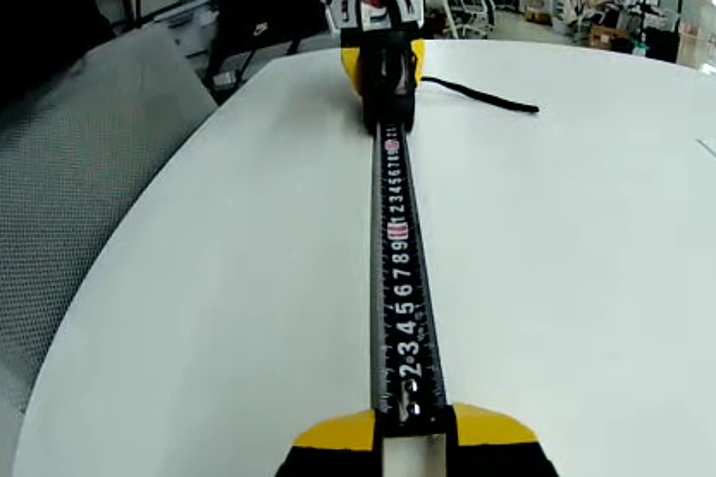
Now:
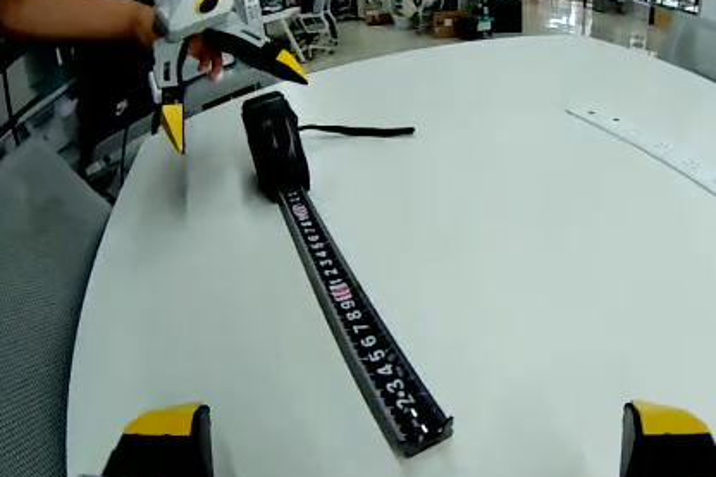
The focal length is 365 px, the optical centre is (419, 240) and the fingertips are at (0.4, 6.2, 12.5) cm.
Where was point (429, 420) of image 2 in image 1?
[426, 402]
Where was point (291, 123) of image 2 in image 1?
[407, 59]
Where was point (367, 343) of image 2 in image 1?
[400, 291]
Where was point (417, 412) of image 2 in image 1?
[418, 387]
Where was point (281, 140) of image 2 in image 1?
[391, 71]
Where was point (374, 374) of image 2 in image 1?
[391, 327]
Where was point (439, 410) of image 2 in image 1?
[443, 394]
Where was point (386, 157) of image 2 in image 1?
[500, 128]
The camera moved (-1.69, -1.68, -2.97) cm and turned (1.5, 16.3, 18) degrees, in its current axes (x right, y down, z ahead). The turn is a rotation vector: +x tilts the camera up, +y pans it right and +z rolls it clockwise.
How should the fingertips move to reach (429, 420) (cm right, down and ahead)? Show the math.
In image 1: (426, 402)
Lens distortion: noticeable, but triangulation still works here
Corrected for the turn = (426, 402) rotated by (-1.5, -16.3, -18) degrees = (375, 422)
Parallax in x = 375 − 429 = -54 px
Pixels from centre = 375 − 419 = -44 px
Depth = (focal length × move right − pixels from centre × move ahead) / parallax = (365 × (-1.69) − (-44) × (-2.97)) / (-54) = (-616.85 − 130.68) / (-54) = -747.53 / (-54) = 13.8 cm
Right of the camera ≈ 0.4 cm
Down from the camera ≈ 7.4 cm
Offset = (right, down, depth) − fingertips = (0.4, 7.4, 13.8) − (0.4, 6.2, 12.5) = (0.0, 1.2, 1.3) cm
If I closed now, would that point be between the fingertips? maybe
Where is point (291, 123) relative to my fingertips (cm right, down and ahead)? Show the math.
In image 1: (407, 59)
Lens distortion: too large to triangulate
Estimated depth ≈ 28.4 cm
Right of the camera ≈ -10.8 cm
Down from the camera ≈ -9.9 cm
Offset = (right, down, depth) − fingertips = (-10.8, -9.9, 28.4) − (0.4, 6.2, 12.5) = (-11.2, -16.1, 15.9) cm
If I closed now, would that point be between the fingertips? no
